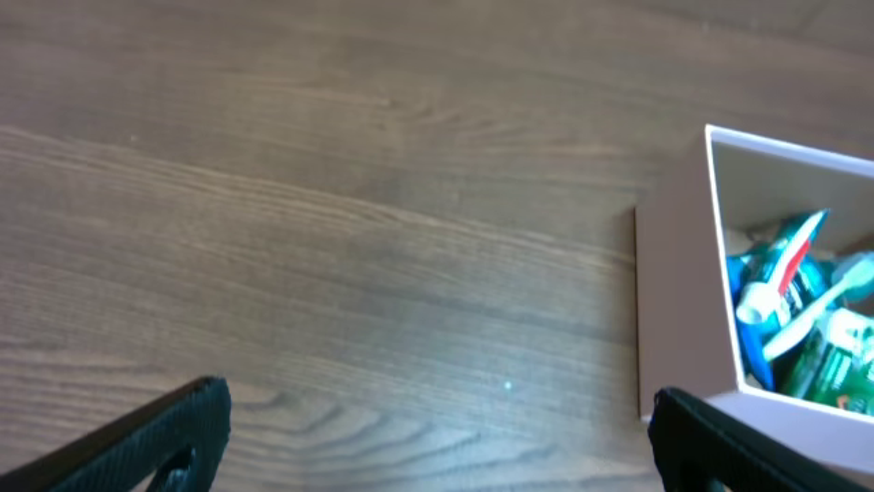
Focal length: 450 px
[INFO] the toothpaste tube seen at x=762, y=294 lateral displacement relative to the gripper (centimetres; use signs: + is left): -21.0
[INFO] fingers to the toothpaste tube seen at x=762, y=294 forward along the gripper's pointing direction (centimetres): 17.2
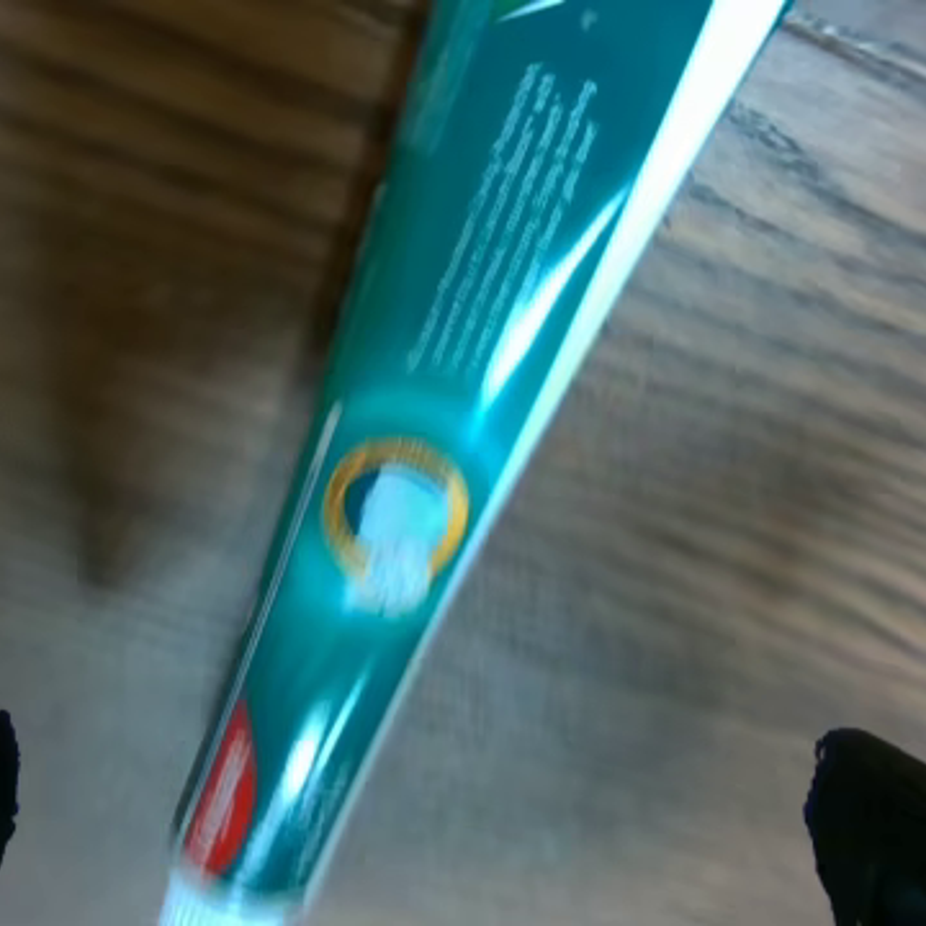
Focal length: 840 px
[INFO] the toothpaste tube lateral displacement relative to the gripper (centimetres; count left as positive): -1.6
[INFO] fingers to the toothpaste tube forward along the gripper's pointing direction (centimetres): 1.2
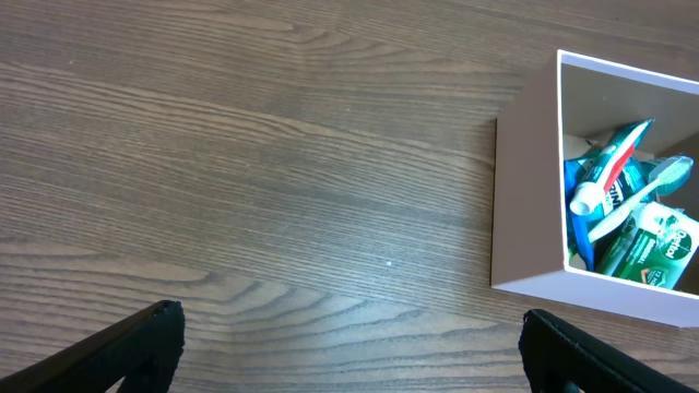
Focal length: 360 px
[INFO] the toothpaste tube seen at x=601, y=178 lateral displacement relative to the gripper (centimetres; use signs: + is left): -20.7
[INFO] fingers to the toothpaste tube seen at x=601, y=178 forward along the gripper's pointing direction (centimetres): 19.6
